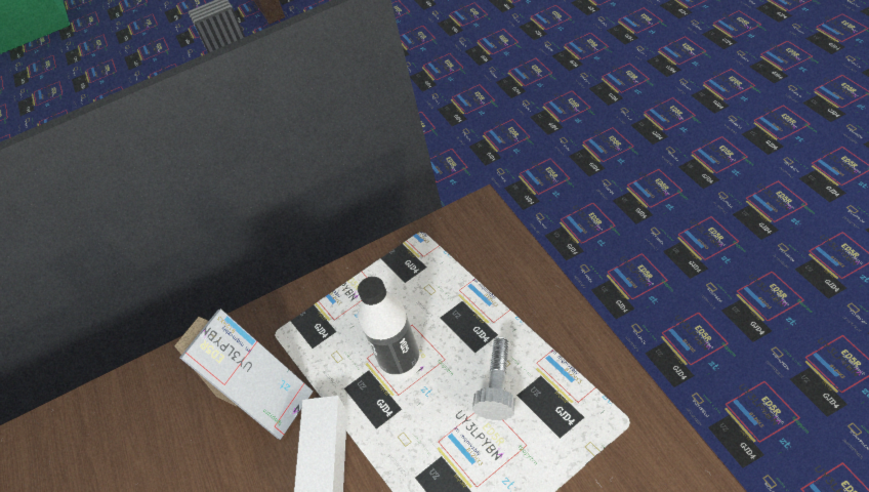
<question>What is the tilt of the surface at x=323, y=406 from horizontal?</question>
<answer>around 0°</answer>
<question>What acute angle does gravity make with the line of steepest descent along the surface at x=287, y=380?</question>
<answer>around 32°</answer>
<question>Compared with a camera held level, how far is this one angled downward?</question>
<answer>around 49°</answer>
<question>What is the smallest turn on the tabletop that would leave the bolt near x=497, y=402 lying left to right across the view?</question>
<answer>around 81°</answer>
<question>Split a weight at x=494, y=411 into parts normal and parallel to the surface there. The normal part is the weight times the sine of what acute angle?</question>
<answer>around 0°</answer>
